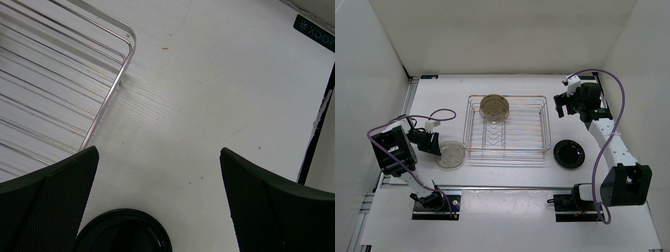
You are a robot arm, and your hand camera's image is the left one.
Q1. What's the spacing between the jaw tips and the glossy black plate at 125,233 (millimetres)? A rough figure will do.
A1. 220 millimeters.

